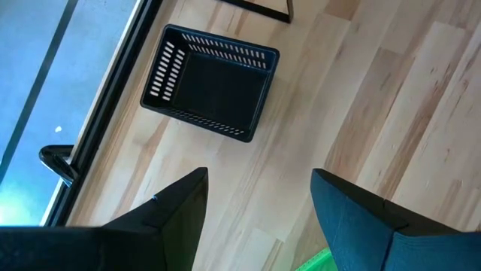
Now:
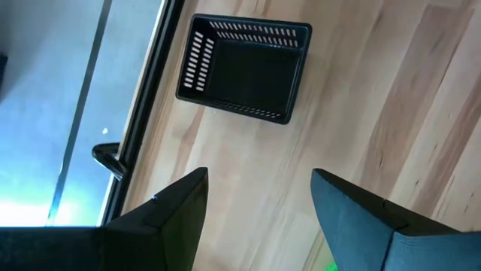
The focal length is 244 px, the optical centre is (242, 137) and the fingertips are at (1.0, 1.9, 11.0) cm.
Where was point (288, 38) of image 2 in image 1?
[257, 59]
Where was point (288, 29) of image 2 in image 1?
[257, 52]
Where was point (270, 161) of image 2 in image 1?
[230, 176]
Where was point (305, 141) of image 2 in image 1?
[266, 158]
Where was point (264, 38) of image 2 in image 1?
[234, 57]
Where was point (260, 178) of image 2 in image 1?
[220, 192]
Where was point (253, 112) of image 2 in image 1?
[217, 127]
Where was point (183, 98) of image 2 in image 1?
[147, 107]
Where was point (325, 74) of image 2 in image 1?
[288, 97]
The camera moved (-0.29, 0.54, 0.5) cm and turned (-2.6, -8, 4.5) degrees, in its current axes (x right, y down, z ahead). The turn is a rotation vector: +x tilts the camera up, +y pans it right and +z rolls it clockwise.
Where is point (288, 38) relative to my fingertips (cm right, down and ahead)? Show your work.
In image 1: (257, 59)
Lens distortion: small
Corrected for the turn = (257, 59) rotated by (2.6, 8, -4.5) degrees = (285, 43)
Disparity in y = 43 - 38 = 5 px, too small to triangulate
Depth by eye ≈ 29.8 cm
Right of the camera = (x - centre x) * depth / focal length = (288 - 242) * 29.8 / 244 = 5.6 cm
Down from the camera = (y - centre y) * depth / focal length = (38 - 137) * 29.8 / 244 = -12.1 cm
Offset = (right, down, depth) - fingertips = (5.6, -12.1, 29.8) - (1.0, 1.9, 11.0) = (4.6, -14.0, 18.8) cm
If I closed now, would that point be between the fingertips? no
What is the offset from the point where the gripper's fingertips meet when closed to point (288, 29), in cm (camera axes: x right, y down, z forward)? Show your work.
In image 1: (257, 52)
Lens distortion: small
Corrected for the turn = (257, 52) rotated by (2.6, 8, -4.5) degrees = (285, 35)
Disparity in y = 35 - 29 = 6 px, too small to triangulate
Depth by eye ≈ 28.1 cm
Right of the camera = (x - centre x) * depth / focal length = (288 - 242) * 28.1 / 244 = 5.3 cm
Down from the camera = (y - centre y) * depth / focal length = (29 - 137) * 28.1 / 244 = -12.4 cm
Offset = (right, down, depth) - fingertips = (5.3, -12.4, 28.1) - (1.0, 1.9, 11.0) = (4.3, -14.3, 17.1) cm
If I closed now, would that point be between the fingertips? no
